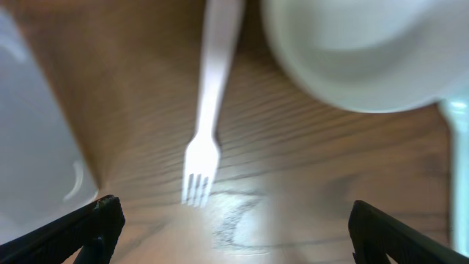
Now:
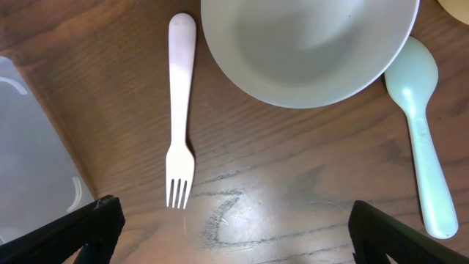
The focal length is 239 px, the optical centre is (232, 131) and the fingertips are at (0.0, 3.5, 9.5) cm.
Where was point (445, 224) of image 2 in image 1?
out of view
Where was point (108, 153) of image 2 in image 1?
[119, 137]
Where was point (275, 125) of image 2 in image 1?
[312, 126]
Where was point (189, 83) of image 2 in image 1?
[225, 68]
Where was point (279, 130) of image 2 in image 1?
[315, 131]
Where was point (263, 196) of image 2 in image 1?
[288, 200]
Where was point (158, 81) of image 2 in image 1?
[185, 64]
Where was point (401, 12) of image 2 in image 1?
out of view
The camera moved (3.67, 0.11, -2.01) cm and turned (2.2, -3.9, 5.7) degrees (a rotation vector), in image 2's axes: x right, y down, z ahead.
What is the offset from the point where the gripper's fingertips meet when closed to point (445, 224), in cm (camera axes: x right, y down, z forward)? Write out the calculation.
Same point in image 1: out of view, so can't triangulate
Depth ≈ 18.0 cm
Right of the camera ≈ 16.2 cm
Down from the camera ≈ 7.2 cm
From the fingertips = (right, down, depth) − fingertips = (16.2, 7.2, 18.0) − (0.0, 3.5, 9.5) = (16.2, 3.7, 8.5) cm
Between the fingers? no
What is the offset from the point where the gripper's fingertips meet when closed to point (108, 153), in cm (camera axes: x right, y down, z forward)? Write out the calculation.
Same point in image 1: (119, 137)
Lens distortion: small
Without the rotation = (119, 137) rotated by (-2.2, 3.9, -5.7) degrees = (140, 156)
Disparity in x = 140 − 108 = 32 px
Pixels from centre = 140 − 232 = -92 px
Depth = (focal length × move right − pixels from centre × move ahead) ÷ disparity = (239 × 3.67 − (-92) × (-2.01)) ÷ 32 = (877.13 − 184.92) ÷ 32 = 692.21 ÷ 32 = 21.6 cm
Right of the camera = (x − centre x) × depth ÷ focal length = (108 − 232) × 21.6 ÷ 239 = -11.2 cm
Down from the camera = (y − centre y) × depth ÷ focal length = (153 − 131) × 21.6 ÷ 239 = 2.0 cm
From the fingertips = (right, down, depth) − fingertips = (-11.2, 2.0, 21.6) − (0.0, 3.5, 9.5) = (-11.2, -1.5, 12.1) cm
Between the fingers? no
